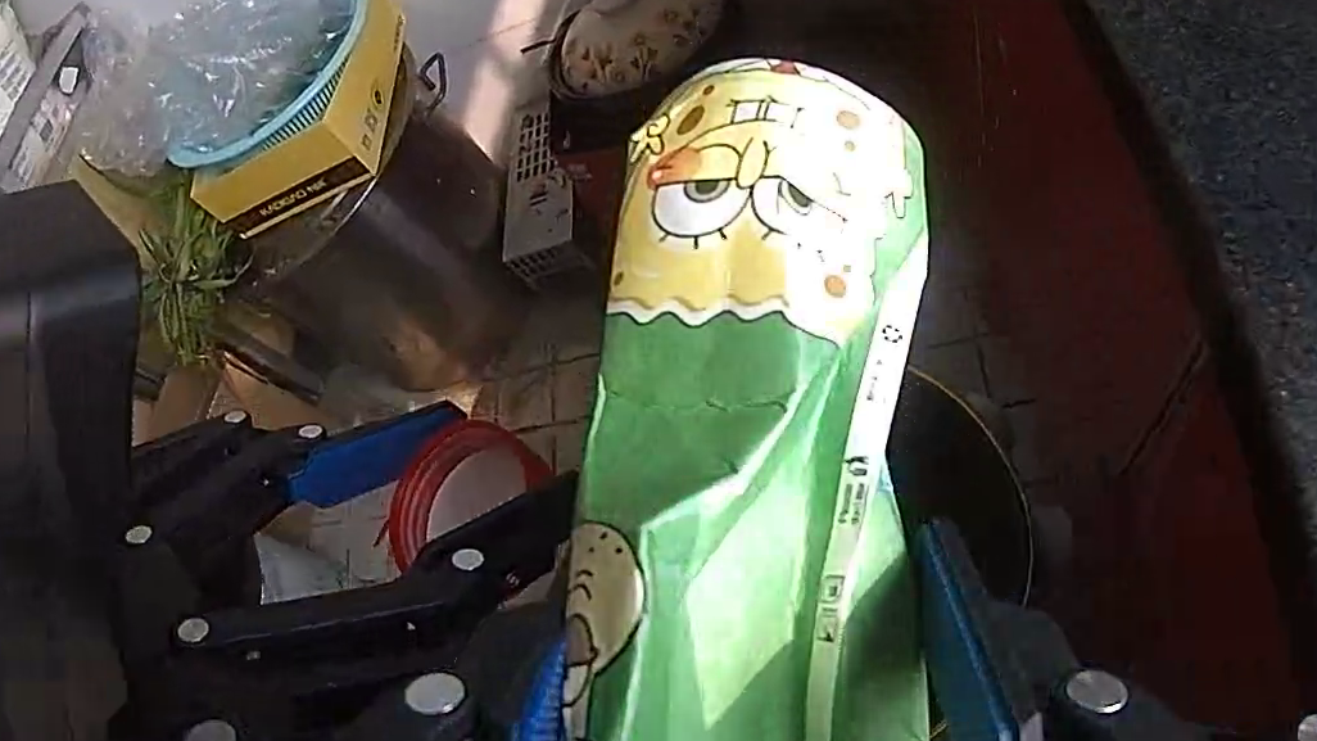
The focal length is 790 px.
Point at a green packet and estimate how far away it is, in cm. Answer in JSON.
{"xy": [746, 688], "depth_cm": 9.9}
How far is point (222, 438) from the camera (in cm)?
17.9
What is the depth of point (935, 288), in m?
1.020
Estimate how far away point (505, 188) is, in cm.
109.5
